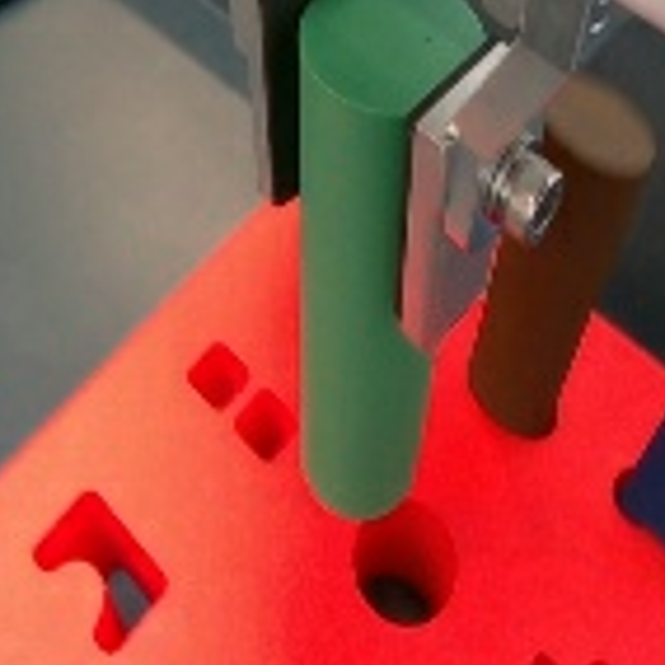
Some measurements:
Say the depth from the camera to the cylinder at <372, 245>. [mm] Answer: About 139 mm.
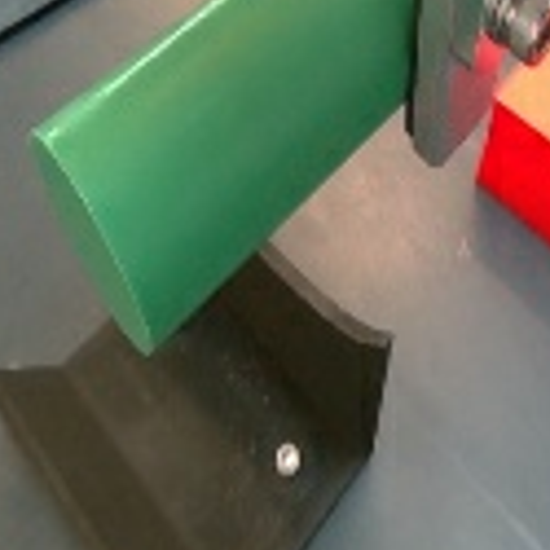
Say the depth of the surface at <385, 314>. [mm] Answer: About 336 mm.
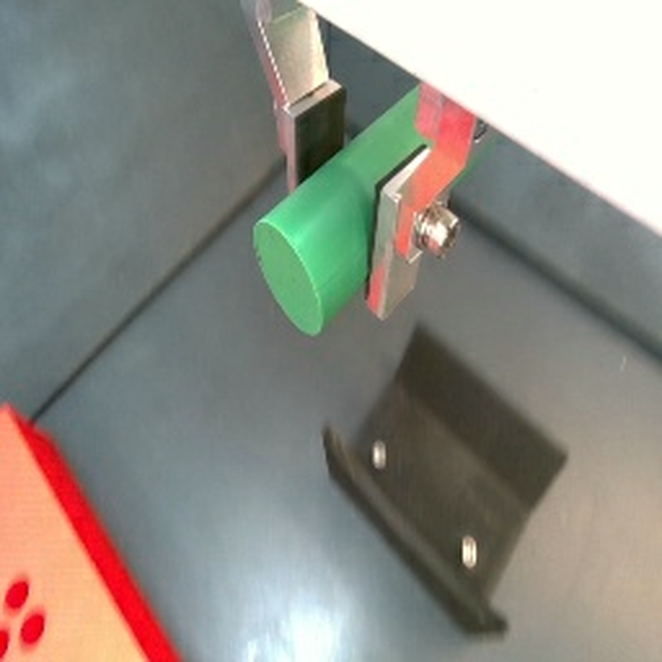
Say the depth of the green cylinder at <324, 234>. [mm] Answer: About 128 mm.
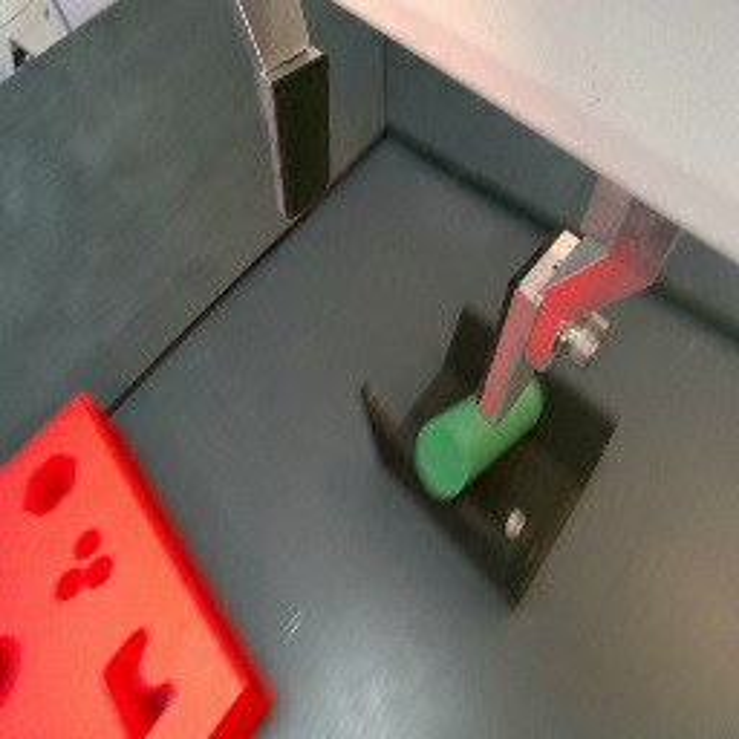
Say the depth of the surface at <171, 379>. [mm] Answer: About 410 mm.
